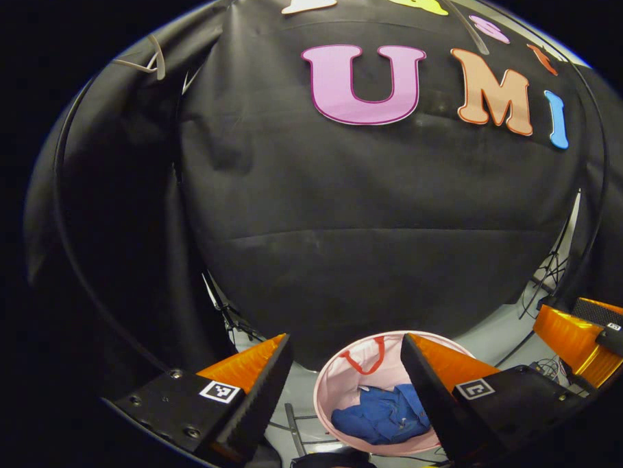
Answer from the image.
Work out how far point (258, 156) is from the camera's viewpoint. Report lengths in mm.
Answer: 471 millimetres
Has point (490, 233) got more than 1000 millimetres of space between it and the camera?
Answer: No
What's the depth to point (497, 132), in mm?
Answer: 365 millimetres
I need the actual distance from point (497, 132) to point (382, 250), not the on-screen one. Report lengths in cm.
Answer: 50.2 centimetres
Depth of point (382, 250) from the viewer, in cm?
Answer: 52.0 centimetres
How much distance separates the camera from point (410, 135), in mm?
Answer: 419 millimetres
